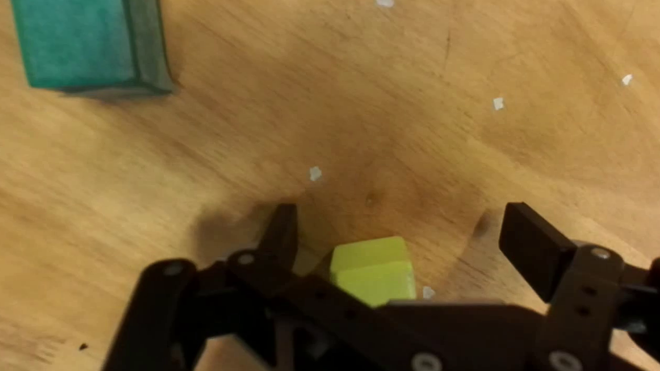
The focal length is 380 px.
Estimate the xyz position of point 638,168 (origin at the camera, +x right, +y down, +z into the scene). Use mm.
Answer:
(139, -8, 172)

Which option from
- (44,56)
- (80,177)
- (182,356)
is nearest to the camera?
(182,356)

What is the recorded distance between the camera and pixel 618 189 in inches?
6.79

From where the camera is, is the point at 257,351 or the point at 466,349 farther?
the point at 257,351

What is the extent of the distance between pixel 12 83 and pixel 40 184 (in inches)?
1.48

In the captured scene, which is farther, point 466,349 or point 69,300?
point 69,300

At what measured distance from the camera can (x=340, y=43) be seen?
152 mm

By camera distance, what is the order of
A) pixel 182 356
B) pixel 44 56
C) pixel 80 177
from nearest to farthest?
pixel 182 356
pixel 44 56
pixel 80 177

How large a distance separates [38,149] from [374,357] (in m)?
0.147

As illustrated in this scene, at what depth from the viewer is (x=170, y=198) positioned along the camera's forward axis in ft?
0.501

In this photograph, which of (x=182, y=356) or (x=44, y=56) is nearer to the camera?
(x=182, y=356)

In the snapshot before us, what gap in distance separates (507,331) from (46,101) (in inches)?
6.67

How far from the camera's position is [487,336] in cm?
8.6

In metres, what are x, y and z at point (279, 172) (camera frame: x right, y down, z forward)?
(-0.021, -0.005, 0.156)

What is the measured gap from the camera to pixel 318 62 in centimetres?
15.2

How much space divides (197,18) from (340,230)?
0.100 metres

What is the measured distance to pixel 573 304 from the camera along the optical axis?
0.287 ft

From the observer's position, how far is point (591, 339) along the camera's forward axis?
0.075m

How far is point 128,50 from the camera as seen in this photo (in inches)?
4.47

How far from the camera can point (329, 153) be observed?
0.157 m

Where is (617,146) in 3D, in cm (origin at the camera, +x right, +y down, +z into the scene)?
(12.8, -1.8, 17.0)

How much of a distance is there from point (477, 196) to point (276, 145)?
0.291 ft

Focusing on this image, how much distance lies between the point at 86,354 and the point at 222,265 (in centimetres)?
8.8
